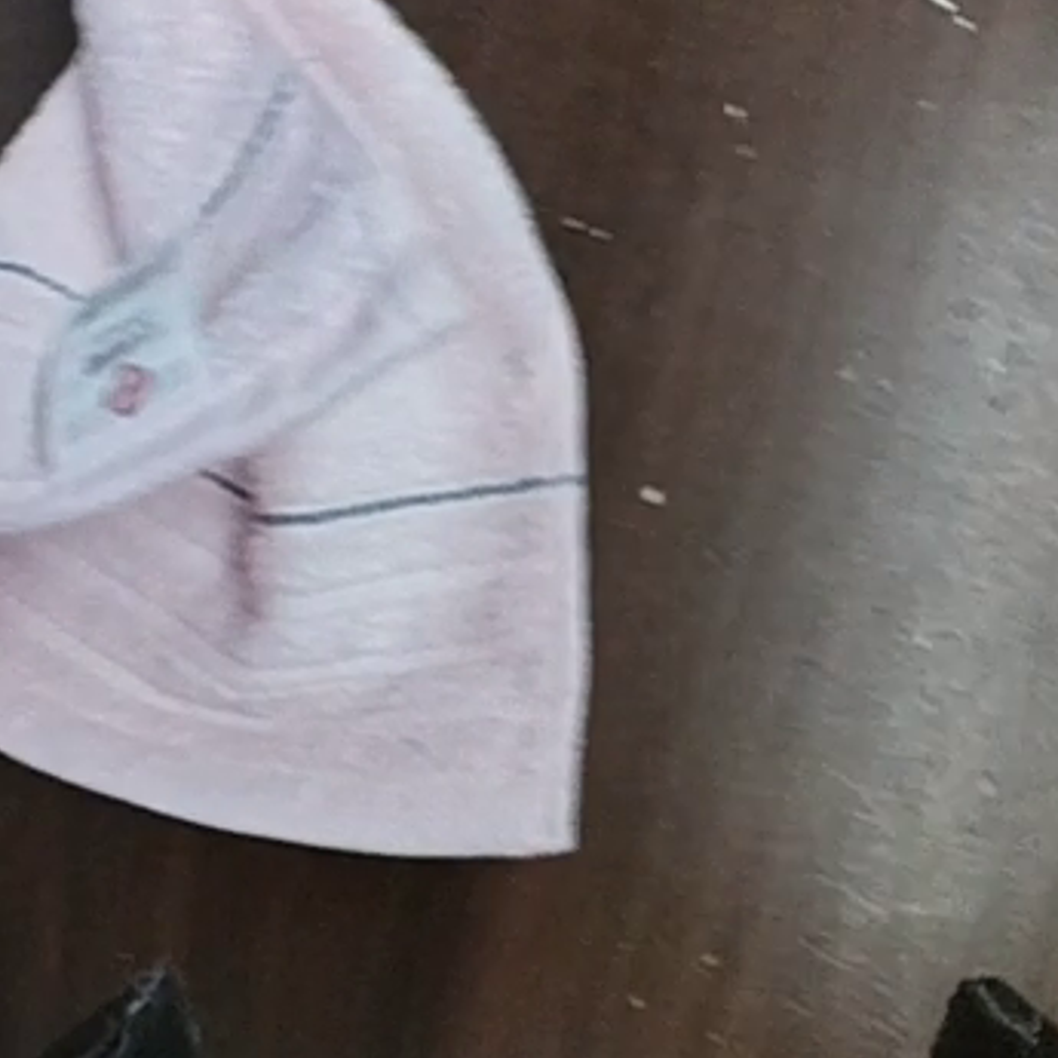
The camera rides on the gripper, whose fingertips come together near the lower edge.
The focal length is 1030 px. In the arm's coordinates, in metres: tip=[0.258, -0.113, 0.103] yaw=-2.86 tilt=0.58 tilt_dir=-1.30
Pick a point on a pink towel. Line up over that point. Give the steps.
Pink towel: at (210, 513)
Spot straight below the gripper: (562, 869)
Gap right in the picture: about -0.064 m
Gap up in the picture: about 0.066 m
Picture right, in the arm's axes = (cos(yaw), sin(yaw)) = (cos(-2.86), sin(-2.86)) = (-0.961, -0.278)
Picture up, in the arm's axes = (-sin(yaw), cos(yaw)) = (0.278, -0.961)
Move = gap right * picture right + gap up * picture up = -0.064 * (-0.961, -0.278) + 0.066 * (0.278, -0.961) = (0.080, -0.046) m
Goal = tip + move = (0.258, -0.113) + (0.080, -0.046) = (0.338, -0.159) m
Distance to move = sqrt(0.080^2 + (-0.046)^2) = 0.092 m
Lined up already (within 0.02 m)? 0.092 >= 0.02, so no
